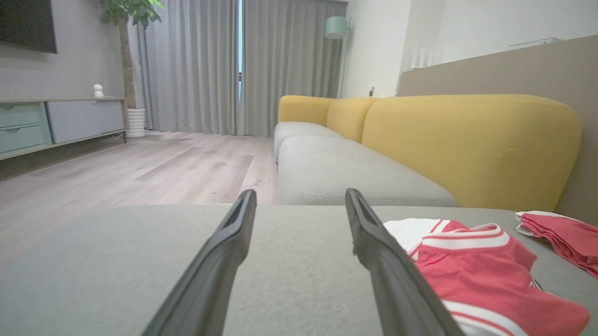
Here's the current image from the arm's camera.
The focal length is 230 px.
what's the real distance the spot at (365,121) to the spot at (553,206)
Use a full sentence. distance from the spot at (365,121) to the spot at (553,206) is roughly 1.18 metres
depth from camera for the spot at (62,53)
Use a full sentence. The z-distance from the camera to the spot at (62,53) is 2.06 metres.
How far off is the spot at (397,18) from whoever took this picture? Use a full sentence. The camera sees the spot at (397,18) at a depth of 1.90 metres.
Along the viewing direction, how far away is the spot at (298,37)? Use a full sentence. Judging by eye, the spot at (298,37) is 3.43 metres from the camera.
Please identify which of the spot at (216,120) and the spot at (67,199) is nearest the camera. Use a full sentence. When the spot at (216,120) and the spot at (67,199) are compared by distance to the camera, the closer is the spot at (67,199).
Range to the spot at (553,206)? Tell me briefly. The camera depth at the spot at (553,206) is 0.72 metres.
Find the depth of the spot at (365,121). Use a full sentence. Relative to the camera, the spot at (365,121) sits at a depth of 1.72 metres.
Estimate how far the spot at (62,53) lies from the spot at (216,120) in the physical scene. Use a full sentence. The real-world distance between the spot at (216,120) and the spot at (62,53) is approximately 1.91 metres.
